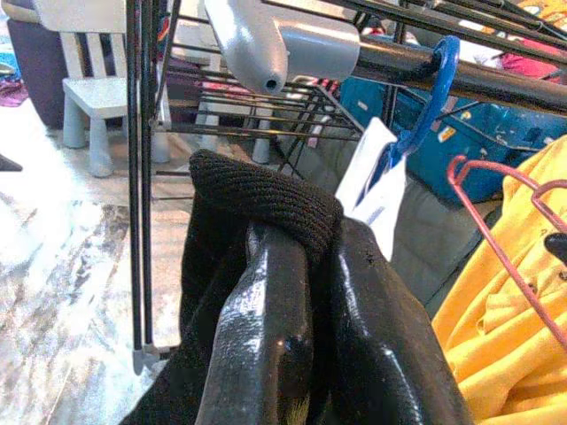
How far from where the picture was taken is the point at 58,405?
2.492ft

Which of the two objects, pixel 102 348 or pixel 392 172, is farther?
pixel 102 348

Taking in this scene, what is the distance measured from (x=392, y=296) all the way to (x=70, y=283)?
1.124 meters

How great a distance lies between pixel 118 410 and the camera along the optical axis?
0.776 metres

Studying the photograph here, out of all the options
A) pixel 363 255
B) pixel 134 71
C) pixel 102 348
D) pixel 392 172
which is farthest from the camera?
pixel 102 348

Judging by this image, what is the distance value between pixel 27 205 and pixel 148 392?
4.438 ft

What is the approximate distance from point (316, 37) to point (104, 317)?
98.3cm

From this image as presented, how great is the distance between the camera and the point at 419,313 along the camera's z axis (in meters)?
0.061

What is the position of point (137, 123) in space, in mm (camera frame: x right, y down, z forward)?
(-283, -170, 690)

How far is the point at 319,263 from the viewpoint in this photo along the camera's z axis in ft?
0.236

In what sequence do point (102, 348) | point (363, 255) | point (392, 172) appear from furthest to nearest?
point (102, 348)
point (392, 172)
point (363, 255)

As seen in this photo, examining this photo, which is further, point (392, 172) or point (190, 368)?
point (392, 172)

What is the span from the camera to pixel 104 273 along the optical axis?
3.405 ft

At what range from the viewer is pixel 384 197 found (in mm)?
231

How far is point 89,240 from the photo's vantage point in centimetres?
112.1

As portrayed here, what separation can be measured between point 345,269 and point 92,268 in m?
1.140

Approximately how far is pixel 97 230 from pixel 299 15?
3.892 feet

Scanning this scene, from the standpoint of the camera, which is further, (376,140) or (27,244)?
(27,244)

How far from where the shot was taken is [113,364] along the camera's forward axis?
847mm

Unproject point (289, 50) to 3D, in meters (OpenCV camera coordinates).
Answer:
(0.002, -0.066, 0.147)

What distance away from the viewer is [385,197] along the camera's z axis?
23.1 centimetres

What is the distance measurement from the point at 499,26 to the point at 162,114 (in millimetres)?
600

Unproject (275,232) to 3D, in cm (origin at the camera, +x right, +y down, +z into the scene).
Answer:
(-0.2, 0.4, 7.5)
